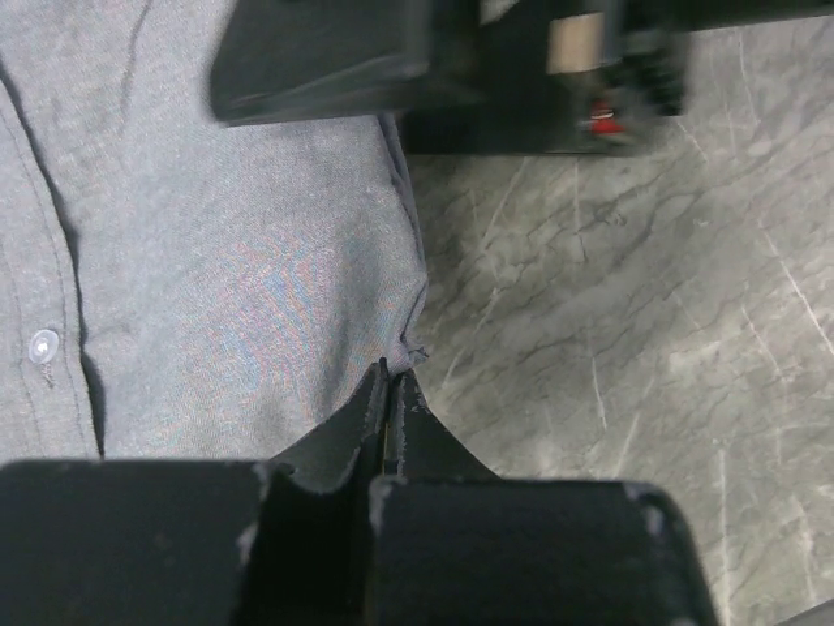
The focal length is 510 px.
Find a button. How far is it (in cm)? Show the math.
Position in the image: (44, 342)
Edge pixels: (44, 330), (44, 363)
Apparent span = 363 - 330 = 33 px
Physical span ~ 1.3 cm
Distance = focal length * physical span / apparent span = 510 * 1.3 / 33 = 20.1 cm
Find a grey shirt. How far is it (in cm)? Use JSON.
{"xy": [215, 277], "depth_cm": 17.7}
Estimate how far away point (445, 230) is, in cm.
20.8
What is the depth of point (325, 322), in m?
0.167
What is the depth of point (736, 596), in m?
0.225
